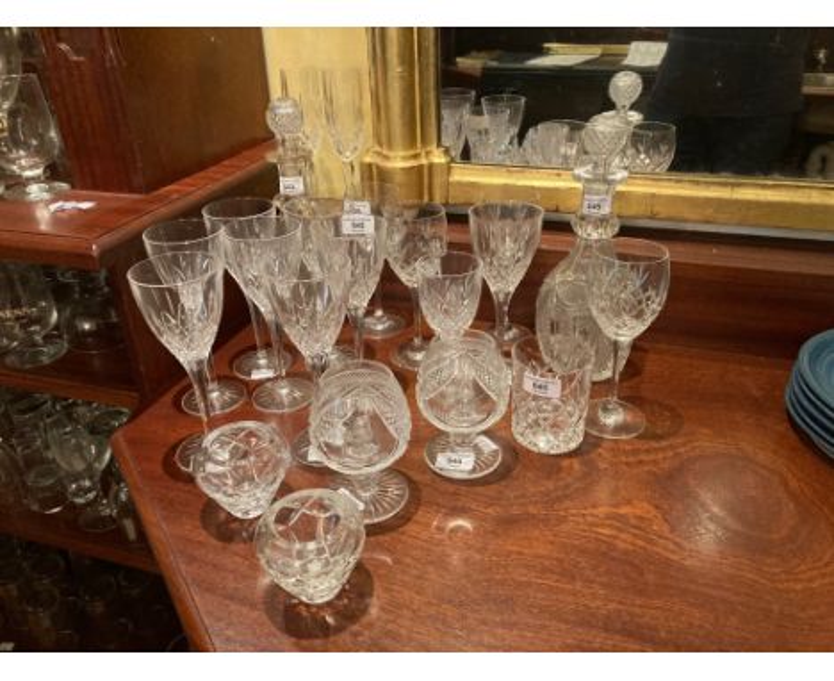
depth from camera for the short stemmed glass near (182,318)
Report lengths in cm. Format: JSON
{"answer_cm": 97.2}
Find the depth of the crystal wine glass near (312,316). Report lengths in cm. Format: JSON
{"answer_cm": 98.3}
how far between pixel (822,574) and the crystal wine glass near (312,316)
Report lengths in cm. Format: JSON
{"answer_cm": 47.6}
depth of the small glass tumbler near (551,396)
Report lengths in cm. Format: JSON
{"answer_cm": 95.7}
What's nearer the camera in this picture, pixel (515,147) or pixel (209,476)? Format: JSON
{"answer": "pixel (209,476)"}
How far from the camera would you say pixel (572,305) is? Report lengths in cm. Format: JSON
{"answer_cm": 105.2}
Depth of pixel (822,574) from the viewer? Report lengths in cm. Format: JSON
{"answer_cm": 84.3}
